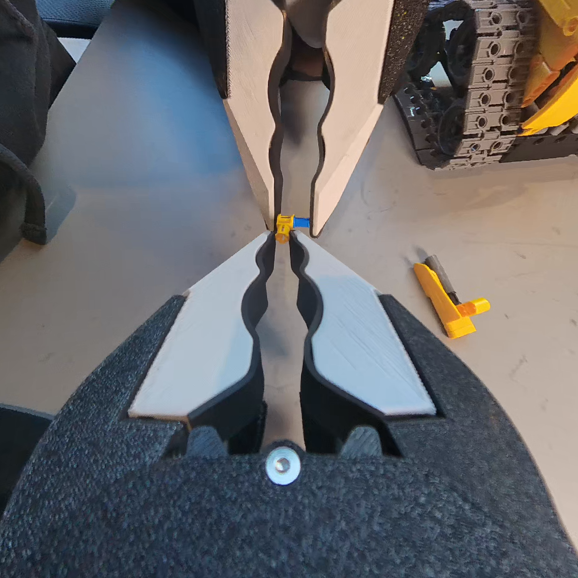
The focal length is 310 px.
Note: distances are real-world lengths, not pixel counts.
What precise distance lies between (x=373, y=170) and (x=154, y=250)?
15.1 centimetres

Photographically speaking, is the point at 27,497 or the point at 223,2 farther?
the point at 223,2

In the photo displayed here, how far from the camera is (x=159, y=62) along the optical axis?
0.705ft

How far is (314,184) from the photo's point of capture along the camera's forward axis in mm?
138

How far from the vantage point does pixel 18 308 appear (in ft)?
0.518

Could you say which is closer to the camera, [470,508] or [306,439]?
[470,508]

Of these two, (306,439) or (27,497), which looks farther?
(306,439)

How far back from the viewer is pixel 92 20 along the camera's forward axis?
302mm

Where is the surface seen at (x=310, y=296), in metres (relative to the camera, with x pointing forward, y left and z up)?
(0.103, -0.007, -0.002)

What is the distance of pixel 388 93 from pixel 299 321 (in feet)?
0.378

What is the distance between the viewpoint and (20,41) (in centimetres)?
16.4

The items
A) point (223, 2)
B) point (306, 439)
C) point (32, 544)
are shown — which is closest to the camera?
point (32, 544)

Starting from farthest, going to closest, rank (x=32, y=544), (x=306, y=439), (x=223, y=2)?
1. (x=306, y=439)
2. (x=223, y=2)
3. (x=32, y=544)

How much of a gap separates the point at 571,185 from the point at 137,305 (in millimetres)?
305

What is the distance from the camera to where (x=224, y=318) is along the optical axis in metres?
0.087

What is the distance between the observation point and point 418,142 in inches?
8.45

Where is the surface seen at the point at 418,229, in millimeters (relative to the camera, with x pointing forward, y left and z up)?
(198, -83, 39)

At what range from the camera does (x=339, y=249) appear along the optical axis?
18.8 centimetres

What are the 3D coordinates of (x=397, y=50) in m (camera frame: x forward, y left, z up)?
(0.115, -0.043, 0.094)

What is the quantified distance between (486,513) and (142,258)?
174 millimetres

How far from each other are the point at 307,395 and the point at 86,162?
7.78 inches

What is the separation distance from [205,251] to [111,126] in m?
0.110

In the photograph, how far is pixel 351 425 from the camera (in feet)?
0.234
